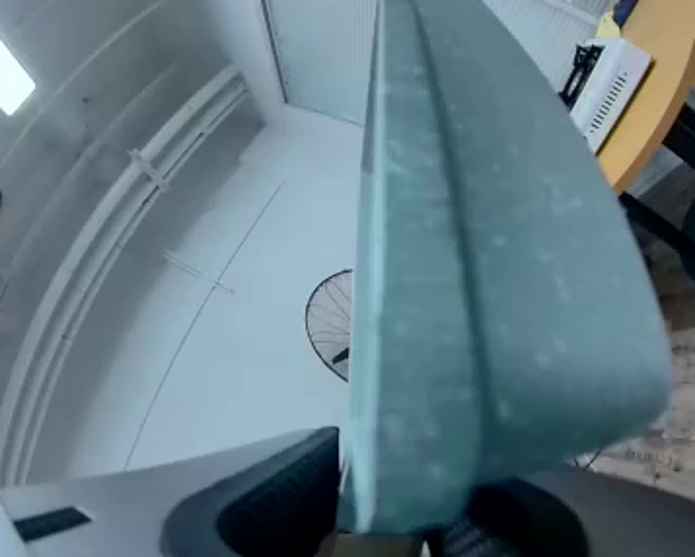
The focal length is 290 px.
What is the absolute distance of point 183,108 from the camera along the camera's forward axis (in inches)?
60.12

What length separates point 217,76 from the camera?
162.4cm

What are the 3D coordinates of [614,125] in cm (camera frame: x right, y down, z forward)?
(50.5, -30.0, 39.2)

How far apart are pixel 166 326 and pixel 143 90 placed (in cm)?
161.8

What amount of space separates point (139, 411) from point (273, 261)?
1.220 m

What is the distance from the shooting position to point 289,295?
163.4cm

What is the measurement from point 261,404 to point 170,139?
1.575 meters

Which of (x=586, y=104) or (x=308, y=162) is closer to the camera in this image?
(x=586, y=104)

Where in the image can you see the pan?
[491,222]

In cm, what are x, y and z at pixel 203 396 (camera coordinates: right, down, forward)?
(-81.0, 64.9, 152.5)

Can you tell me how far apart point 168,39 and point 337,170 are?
1.620m

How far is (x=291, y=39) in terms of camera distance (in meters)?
1.384

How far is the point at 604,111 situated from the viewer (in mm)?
387

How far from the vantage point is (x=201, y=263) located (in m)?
1.739

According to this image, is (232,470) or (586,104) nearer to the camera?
(232,470)

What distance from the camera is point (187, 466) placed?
6.6 cm

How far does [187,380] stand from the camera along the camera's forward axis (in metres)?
1.553

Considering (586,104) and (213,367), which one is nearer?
(586,104)
